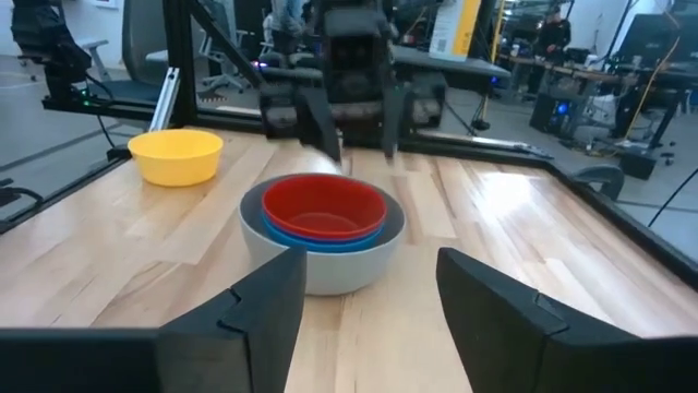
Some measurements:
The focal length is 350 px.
Input: Please indicate whether the robot's gripper is to the left or right of the red bowl at (323, 206) in the image.
Output: Right.
Input: Look at the dark blue round plastic bowl at (328, 247): is the yellow bowl at (182, 159) to its left or its right in the photo?
Output: Left.
Input: The dark blue round plastic bowl at (328, 247) doesn't move, so does the yellow bowl at (182, 159) have to travel farther from the camera or closer to the camera to get to it?
Output: Closer.
Input: Tell me if the yellow bowl at (182, 159) is up or down from the dark blue round plastic bowl at (328, 247) in this photo.
Output: Up.
Input: Would the fingertips go beyond being level with the red bowl at (323, 206) if the gripper moved 0.5 meters the way it points?
Output: Yes.
